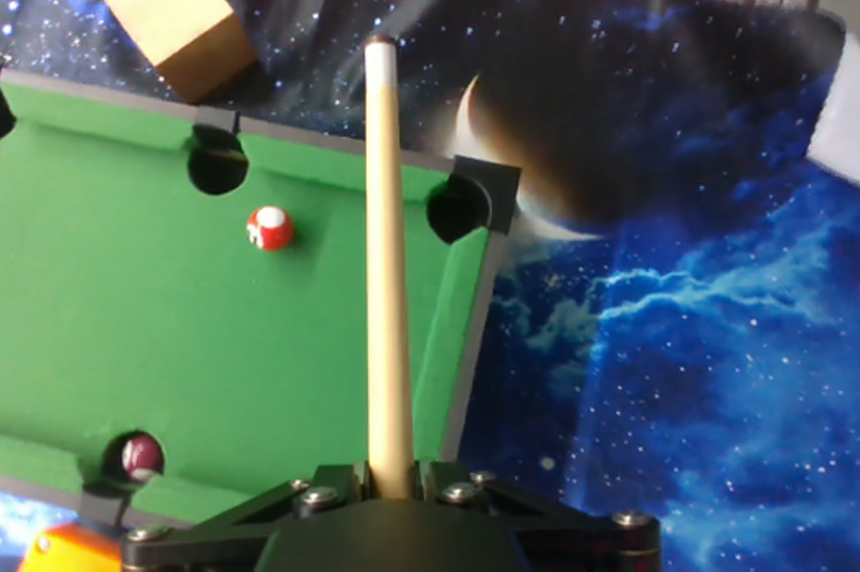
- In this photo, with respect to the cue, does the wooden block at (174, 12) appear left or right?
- Left
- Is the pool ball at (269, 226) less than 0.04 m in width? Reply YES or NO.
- YES
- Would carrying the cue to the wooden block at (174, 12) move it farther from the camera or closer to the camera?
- Farther
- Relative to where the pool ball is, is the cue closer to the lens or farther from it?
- Closer
